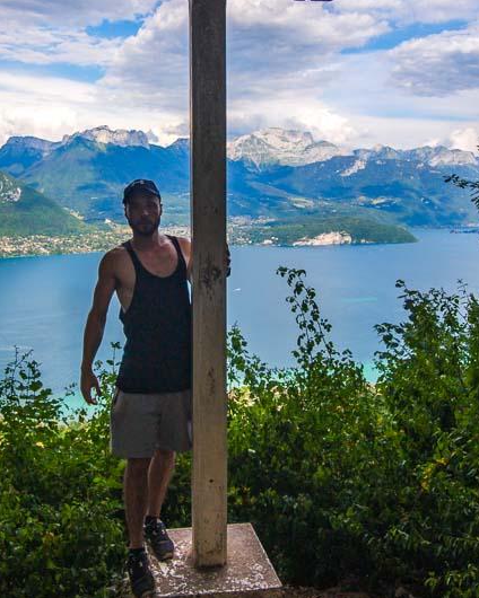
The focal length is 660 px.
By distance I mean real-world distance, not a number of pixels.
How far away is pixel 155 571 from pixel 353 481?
154 centimetres

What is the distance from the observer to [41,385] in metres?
5.54

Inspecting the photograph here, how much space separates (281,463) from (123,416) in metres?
1.88

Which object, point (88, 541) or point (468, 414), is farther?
point (88, 541)

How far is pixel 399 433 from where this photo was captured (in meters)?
4.57

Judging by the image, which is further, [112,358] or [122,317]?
[112,358]

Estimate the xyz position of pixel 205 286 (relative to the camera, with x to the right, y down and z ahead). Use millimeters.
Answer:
(-190, -71, 3515)

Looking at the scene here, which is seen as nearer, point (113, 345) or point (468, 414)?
point (468, 414)

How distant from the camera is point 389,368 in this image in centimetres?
598

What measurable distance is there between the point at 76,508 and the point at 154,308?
177 centimetres

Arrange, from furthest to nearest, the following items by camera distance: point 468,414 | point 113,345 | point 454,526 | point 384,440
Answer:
point 113,345 > point 384,440 > point 454,526 > point 468,414

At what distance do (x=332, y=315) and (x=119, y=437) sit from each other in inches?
2714

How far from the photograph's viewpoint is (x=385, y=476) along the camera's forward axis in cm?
449

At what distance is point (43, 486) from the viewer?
5090mm

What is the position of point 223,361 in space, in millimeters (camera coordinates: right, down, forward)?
(-97, 337, 3606)

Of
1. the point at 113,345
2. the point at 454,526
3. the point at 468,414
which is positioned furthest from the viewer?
the point at 113,345

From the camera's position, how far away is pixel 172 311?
12.3 feet

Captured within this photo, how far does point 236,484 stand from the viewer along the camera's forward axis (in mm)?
5191

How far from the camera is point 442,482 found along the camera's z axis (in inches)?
153

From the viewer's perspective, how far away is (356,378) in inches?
239

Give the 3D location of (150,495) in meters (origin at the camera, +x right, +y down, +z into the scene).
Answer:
(-0.53, 1.17, 3.94)

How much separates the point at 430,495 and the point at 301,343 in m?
1.88

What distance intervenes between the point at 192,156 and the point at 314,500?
8.67ft
